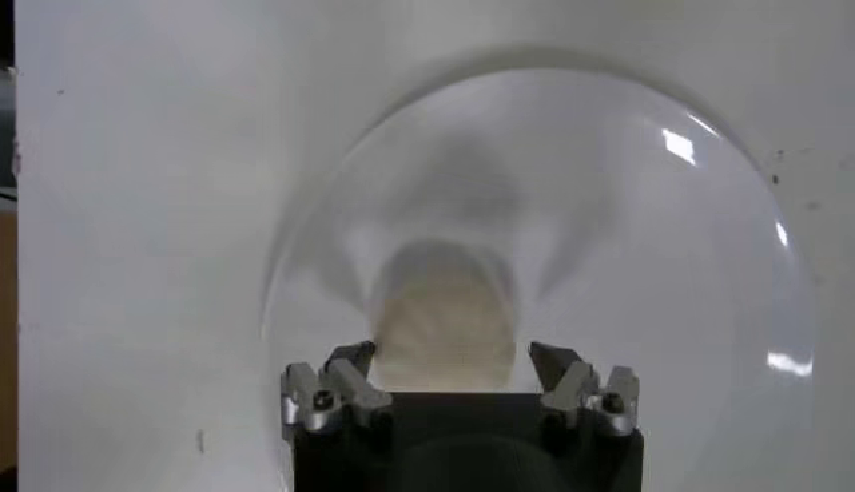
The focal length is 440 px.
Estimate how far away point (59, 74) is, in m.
0.234
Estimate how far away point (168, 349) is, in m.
0.246
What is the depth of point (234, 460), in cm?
25.2
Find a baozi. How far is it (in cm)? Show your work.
Location: (444, 314)
Opposite edges: (376, 331), (512, 331)
Apparent span = 512 - 376 = 136 px
True span ≈ 8.1 cm
Distance = focal length * true span / apparent span = 440 * 8.1 / 136 = 26.2 cm
